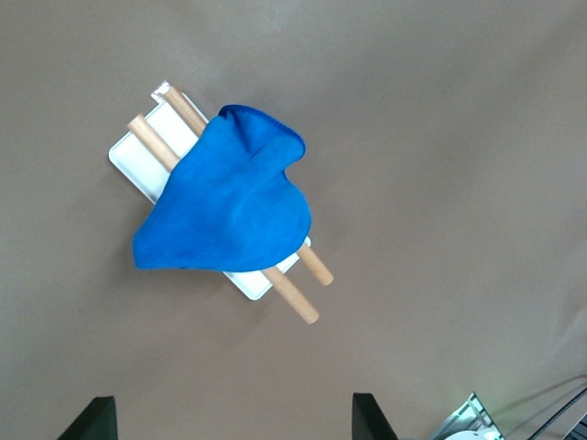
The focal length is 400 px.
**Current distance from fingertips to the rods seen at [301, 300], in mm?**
217 mm

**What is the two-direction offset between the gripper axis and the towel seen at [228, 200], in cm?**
left 1.5 cm / up 8.8 cm

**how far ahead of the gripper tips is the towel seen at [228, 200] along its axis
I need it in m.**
0.149 m

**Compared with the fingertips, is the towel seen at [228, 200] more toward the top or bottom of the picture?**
top

